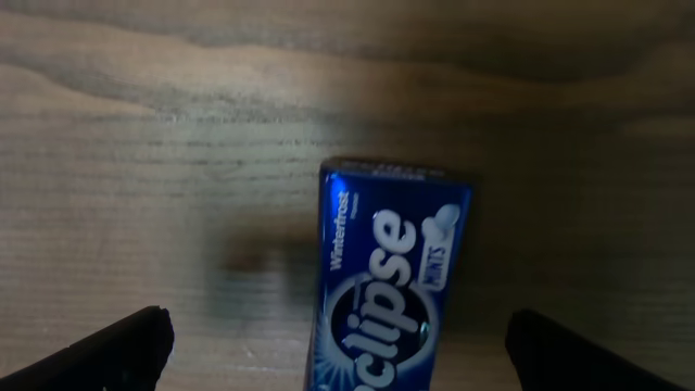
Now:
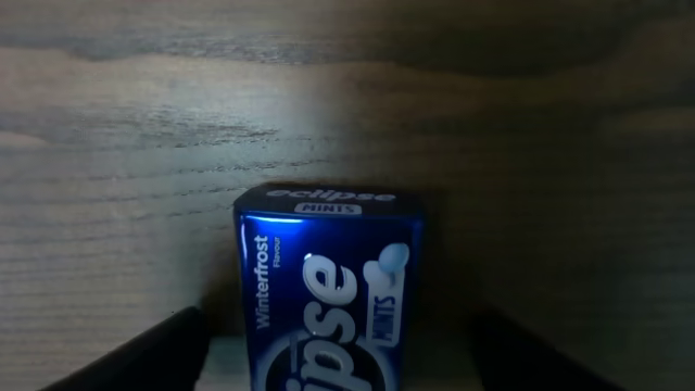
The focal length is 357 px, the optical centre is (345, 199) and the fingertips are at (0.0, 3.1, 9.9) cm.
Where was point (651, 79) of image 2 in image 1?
[661, 92]
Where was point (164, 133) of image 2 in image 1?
[254, 109]
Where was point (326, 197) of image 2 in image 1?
[391, 168]
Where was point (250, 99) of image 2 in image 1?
[329, 86]
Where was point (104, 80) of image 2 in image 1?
[211, 64]
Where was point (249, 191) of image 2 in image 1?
[325, 161]
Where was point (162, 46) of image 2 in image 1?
[262, 38]
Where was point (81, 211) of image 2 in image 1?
[175, 171]
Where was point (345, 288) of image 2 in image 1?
[406, 239]
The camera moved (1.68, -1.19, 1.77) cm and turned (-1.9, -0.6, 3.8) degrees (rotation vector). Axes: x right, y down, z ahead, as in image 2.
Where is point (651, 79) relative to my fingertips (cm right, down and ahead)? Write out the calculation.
Same point in image 1: (661, 92)
Lens distortion: small
Without the rotation = (661, 92) rotated by (1.9, 0.6, -3.8) degrees = (663, 57)
Disparity in y = 57 - 79 = -22 px
Pixels from centre = 57 - 199 = -142 px
Depth = (focal length * move down - pixels from centre * move ahead) / disparity = (357 * (-1.19) - (-142) * 1.77) / (-22) = (-424.83 - (-251.34)) / (-22) = -173.49 / (-22) = 7.9 cm
Right of the camera = (x - centre x) * depth / focal length = (651 - 345) * 7.9 / 357 = 6.8 cm
Down from the camera = (y - centre y) * depth / focal length = (79 - 199) * 7.9 / 357 = -2.7 cm
Offset = (right, down, depth) - fingertips = (6.8, -2.7, 7.9) - (0.0, 3.1, 9.9) = (6.8, -5.8, -2.0) cm
Between the fingers? no
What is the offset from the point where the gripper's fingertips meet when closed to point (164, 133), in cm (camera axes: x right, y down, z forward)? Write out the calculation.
Same point in image 1: (254, 109)
Lens distortion: small
Without the rotation = (254, 109) rotated by (1.9, 0.6, -3.8) degrees = (251, 103)
Disparity in x = 251 - 164 = 87 px
Pixels from centre = 251 - 345 = -94 px
Depth = (focal length * move right - pixels from centre * move ahead) / disparity = (357 * 1.68 - (-94) * 1.77) / 87 = (599.76 - (-166.38)) / 87 = 766.14 / 87 = 8.8 cm
Right of the camera = (x - centre x) * depth / focal length = (164 - 345) * 8.8 / 357 = -4.5 cm
Down from the camera = (y - centre y) * depth / focal length = (133 - 199) * 8.8 / 357 = -1.6 cm
Offset = (right, down, depth) - fingertips = (-4.5, -1.6, 8.8) - (0.0, 3.1, 9.9) = (-4.5, -4.7, -1.1) cm
Between the fingers? no
